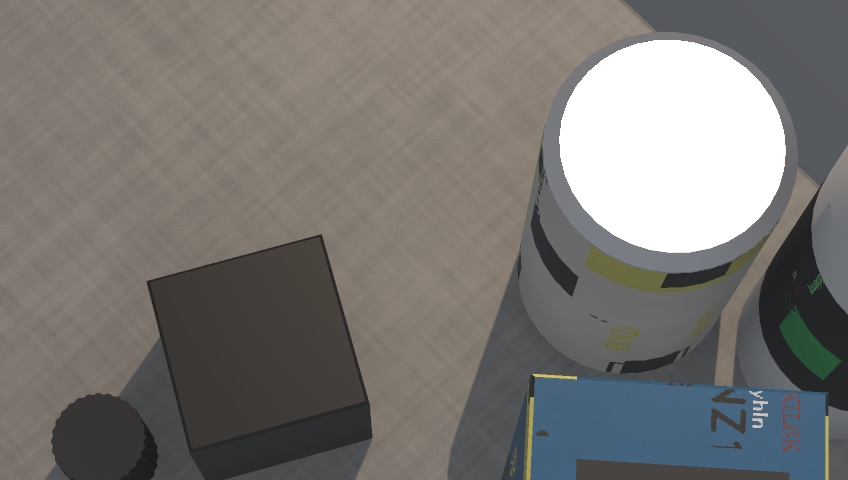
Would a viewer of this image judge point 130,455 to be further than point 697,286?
Yes

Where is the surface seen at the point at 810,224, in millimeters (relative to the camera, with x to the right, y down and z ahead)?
(100, -4, 487)

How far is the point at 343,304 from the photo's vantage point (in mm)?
597

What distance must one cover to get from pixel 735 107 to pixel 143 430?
19.7cm

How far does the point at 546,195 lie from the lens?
0.49m

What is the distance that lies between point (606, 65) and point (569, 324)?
96mm

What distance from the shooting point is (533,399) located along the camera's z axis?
1.357 feet

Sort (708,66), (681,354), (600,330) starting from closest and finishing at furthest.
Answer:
(708,66) → (600,330) → (681,354)

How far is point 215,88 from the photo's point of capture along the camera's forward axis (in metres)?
0.62

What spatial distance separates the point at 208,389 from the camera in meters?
0.54

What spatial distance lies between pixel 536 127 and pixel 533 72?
1.9 centimetres

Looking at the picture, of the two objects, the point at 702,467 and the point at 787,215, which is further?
the point at 787,215

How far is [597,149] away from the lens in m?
0.48

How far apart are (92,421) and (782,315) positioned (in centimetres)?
20.2

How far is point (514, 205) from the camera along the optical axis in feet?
1.99

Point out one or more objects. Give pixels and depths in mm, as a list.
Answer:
- cap [103, 441]: 553 mm
- can [651, 198]: 480 mm

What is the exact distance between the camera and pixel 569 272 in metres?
0.51

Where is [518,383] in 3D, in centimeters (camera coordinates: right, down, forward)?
(3.0, 4.5, 59.0)
